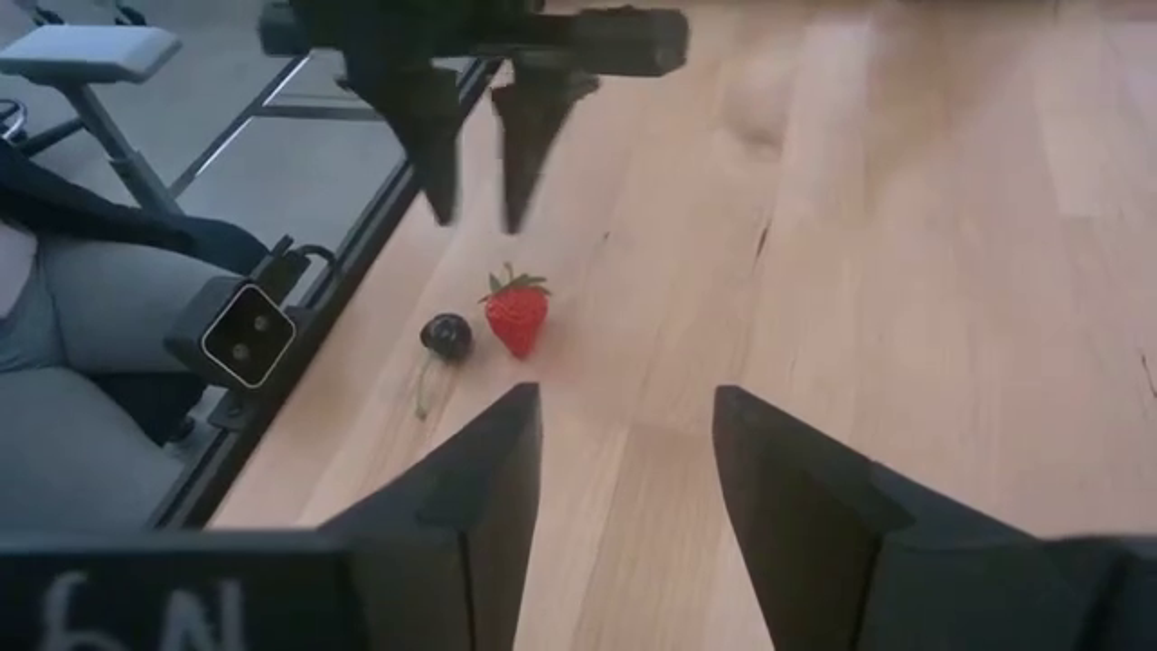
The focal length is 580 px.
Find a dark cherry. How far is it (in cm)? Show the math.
Location: (447, 337)
Opposite edges: (432, 320), (466, 354)
Span in pixels = √((466 - 432)² + (354 - 320)²) = 48 px
True span ≈ 2.5 cm
Distance = focal length · true span / span in pixels = 580 · 2.5 / 48 = 30.2 cm
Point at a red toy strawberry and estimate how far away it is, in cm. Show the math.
Location: (516, 299)
Opposite edges: (500, 338), (526, 275)
Span in pixels = √((526 - 500)² + (338 - 275)²) = 68 px
True span ≈ 3.5 cm
Distance = focal length · true span / span in pixels = 580 · 3.5 / 68 = 29.9 cm
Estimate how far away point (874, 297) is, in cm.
29.2
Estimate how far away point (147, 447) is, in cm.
76.6
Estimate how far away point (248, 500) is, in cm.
28.6
